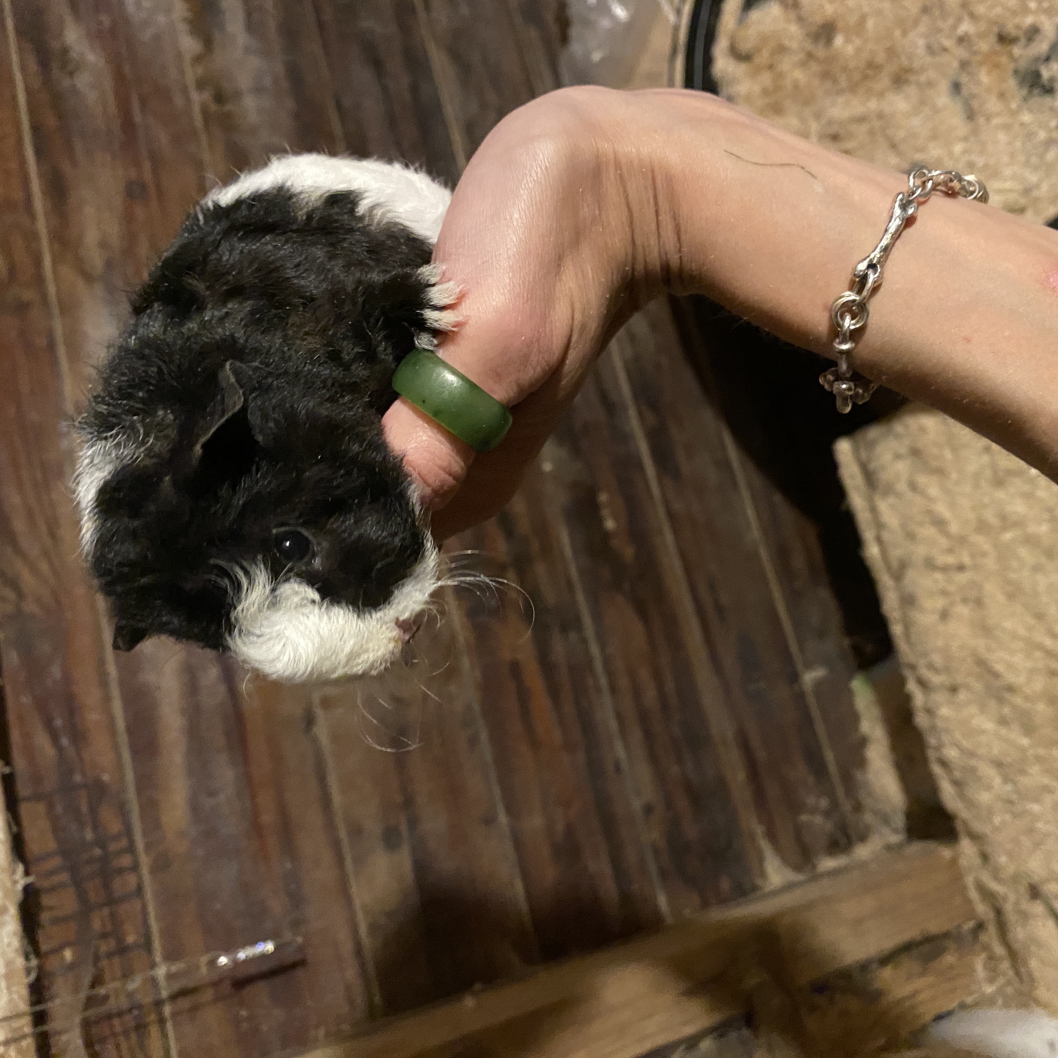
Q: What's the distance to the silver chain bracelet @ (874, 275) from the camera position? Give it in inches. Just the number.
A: 8.8
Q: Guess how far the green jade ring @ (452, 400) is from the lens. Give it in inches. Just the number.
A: 8.0
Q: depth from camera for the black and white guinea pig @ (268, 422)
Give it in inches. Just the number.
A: 7.5
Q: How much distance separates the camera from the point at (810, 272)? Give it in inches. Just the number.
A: 9.1
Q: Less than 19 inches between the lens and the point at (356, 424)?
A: Yes.
